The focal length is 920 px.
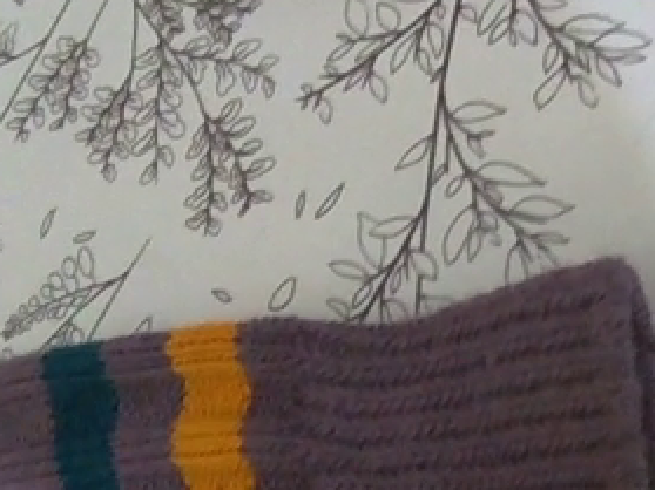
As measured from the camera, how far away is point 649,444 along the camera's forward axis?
0.087 m

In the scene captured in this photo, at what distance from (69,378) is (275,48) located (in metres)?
0.055

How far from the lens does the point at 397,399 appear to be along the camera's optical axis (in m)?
0.099

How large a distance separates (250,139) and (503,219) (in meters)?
0.041

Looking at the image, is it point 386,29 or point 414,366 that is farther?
point 386,29

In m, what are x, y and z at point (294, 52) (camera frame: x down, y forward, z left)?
(-0.027, 0.137, 0.004)

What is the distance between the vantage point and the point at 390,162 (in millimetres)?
124

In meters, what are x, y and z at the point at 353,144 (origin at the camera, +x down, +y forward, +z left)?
(-0.013, 0.128, -0.004)

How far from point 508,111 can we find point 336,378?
0.041 metres

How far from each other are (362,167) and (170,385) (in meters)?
0.038

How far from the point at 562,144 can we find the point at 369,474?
47 millimetres

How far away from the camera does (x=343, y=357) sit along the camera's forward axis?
4.12 inches

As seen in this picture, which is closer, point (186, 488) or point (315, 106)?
point (186, 488)

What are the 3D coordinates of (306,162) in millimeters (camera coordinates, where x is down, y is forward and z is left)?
(-11, 130, 3)

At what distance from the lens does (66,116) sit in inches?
6.10

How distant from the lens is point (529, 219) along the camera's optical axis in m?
0.112

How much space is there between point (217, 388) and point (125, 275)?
0.036m

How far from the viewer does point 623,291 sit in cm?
9.0

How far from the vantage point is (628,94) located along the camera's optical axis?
11.1 cm

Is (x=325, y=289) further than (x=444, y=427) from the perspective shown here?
Yes

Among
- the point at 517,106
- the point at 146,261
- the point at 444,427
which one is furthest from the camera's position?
the point at 146,261

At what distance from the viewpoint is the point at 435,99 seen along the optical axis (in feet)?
0.406

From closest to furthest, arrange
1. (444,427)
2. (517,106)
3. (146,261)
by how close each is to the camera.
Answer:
(444,427) < (517,106) < (146,261)
